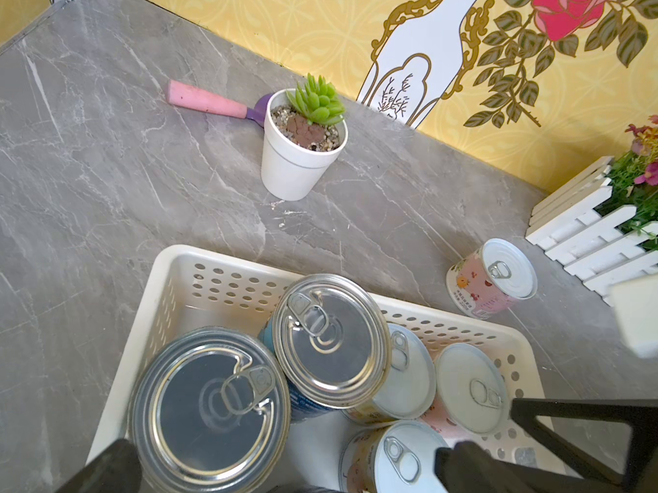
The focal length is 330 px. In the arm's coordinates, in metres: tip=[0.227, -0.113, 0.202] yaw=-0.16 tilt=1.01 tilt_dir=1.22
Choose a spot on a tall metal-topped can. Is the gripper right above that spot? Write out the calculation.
Tall metal-topped can: at (208, 415)
Spot straight below the gripper: (237, 464)
Error right in the image ≈ -0.018 m
Error up in the image ≈ 0.021 m
Image right, in the arm's axes = (cos(yaw), sin(yaw)) = (cos(-0.16), sin(-0.16)) = (0.987, -0.159)
Image up, in the arm's axes = (-sin(yaw), cos(yaw)) = (0.159, 0.987)
Move = error right × image right + error up × image up = -0.018 × (0.987, -0.159) + 0.021 × (0.159, 0.987) = (-0.014, 0.024) m
Target = tip + move = (0.227, -0.113) + (-0.014, 0.024) = (0.213, -0.089) m
Length of the move = √((-0.014)² + 0.024²) = 0.028 m
Lined up (within 0.02 m)? 0.028 ≥ 0.02, so no
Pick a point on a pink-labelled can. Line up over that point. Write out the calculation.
Pink-labelled can: at (491, 279)
Spot straight below the gripper: (237, 464)
Error right in the image ≈ 0.281 m
Error up in the image ≈ 0.172 m
Image right, in the arm's axes = (cos(yaw), sin(yaw)) = (cos(-0.16), sin(-0.16)) = (0.987, -0.159)
Image up, in the arm's axes = (-sin(yaw), cos(yaw)) = (0.159, 0.987)
Move = error right × image right + error up × image up = 0.281 × (0.987, -0.159) + 0.172 × (0.159, 0.987) = (0.305, 0.125) m
Target = tip + move = (0.227, -0.113) + (0.305, 0.125) = (0.532, 0.012) m
Length of the move = √(0.305² + 0.125²) = 0.330 m
Lined up to begin with (within 0.02 m)? 0.330 ≥ 0.02, so no
